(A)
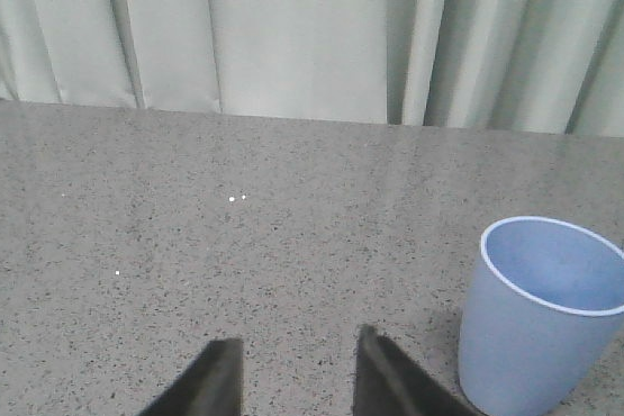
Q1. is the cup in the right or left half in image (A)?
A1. Right

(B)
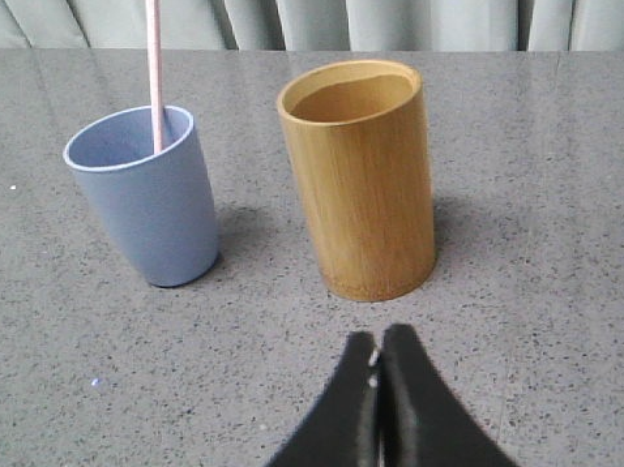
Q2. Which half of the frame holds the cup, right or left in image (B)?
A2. Left

